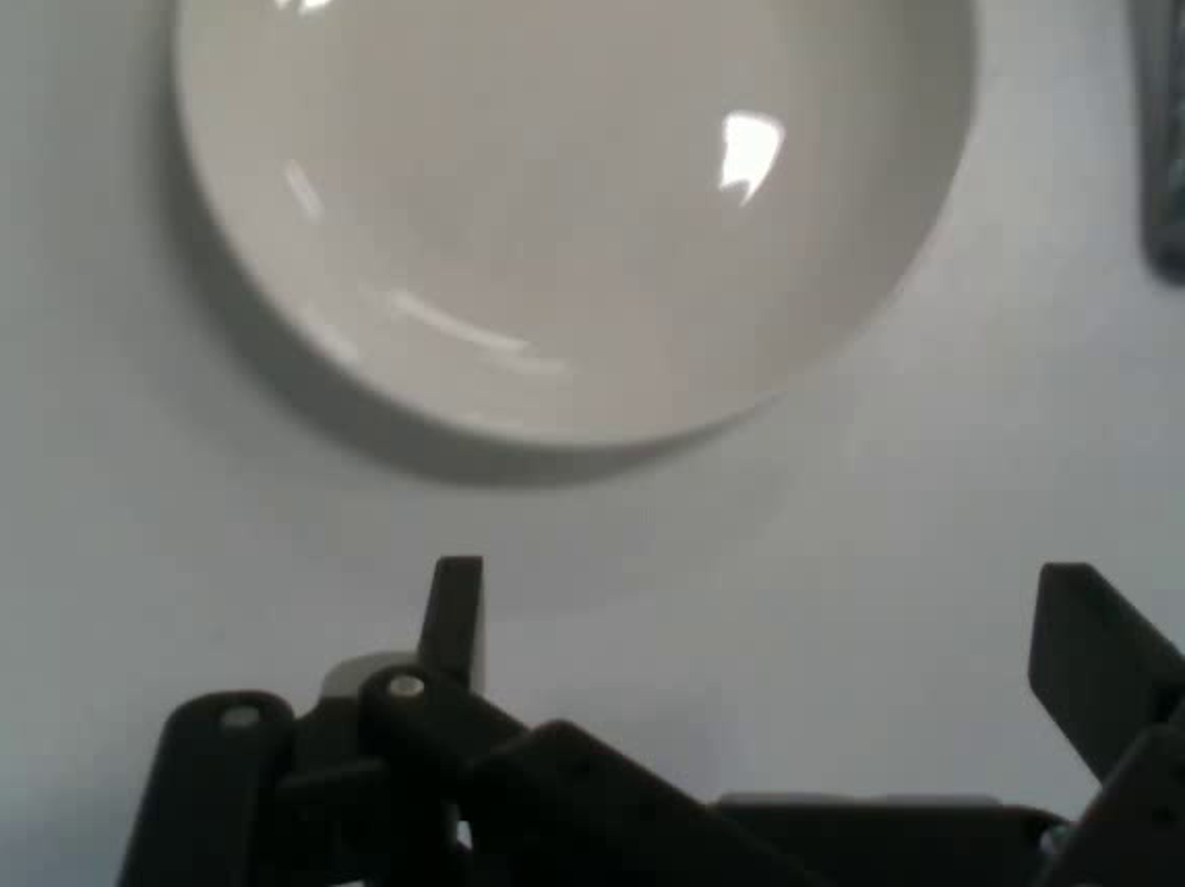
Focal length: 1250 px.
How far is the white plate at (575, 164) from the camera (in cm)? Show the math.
True size ≈ 17.1 cm
Edge pixels: (197, 170), (952, 170)
Apparent size = 952 − 197 = 755 px
Distance = focal length × true size ÷ apparent size = 1250 × 17.1 ÷ 755 = 28.3 cm
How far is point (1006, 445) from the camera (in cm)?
31.0
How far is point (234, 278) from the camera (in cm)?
30.1
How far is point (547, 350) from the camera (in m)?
0.293
